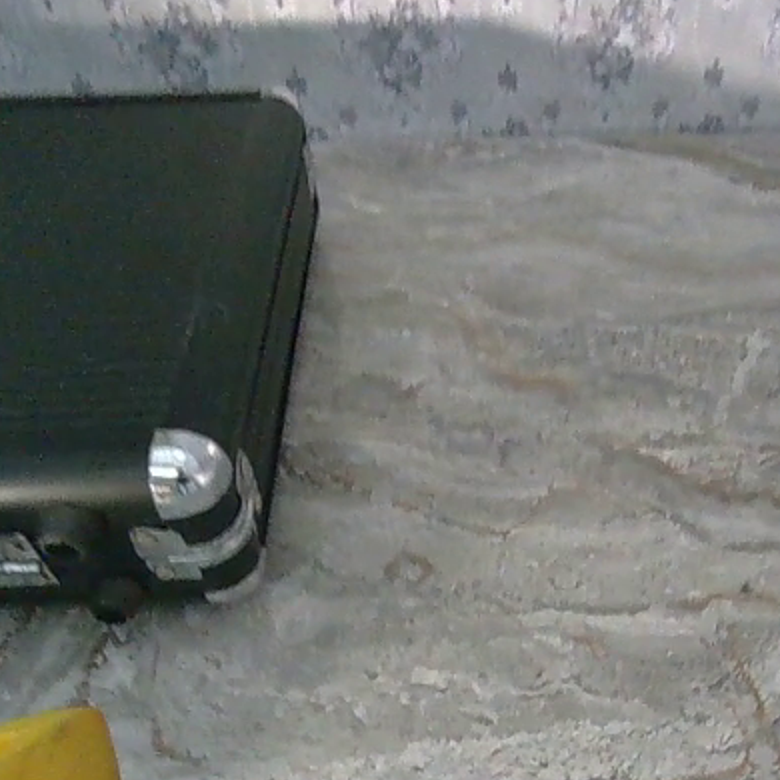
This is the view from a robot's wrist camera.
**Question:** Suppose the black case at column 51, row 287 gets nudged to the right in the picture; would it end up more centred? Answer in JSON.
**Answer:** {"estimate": "yes"}

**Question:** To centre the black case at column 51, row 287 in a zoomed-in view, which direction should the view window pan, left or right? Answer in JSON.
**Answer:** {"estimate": "left"}

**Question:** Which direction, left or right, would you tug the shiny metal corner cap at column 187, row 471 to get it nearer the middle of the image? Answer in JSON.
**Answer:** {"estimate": "right"}

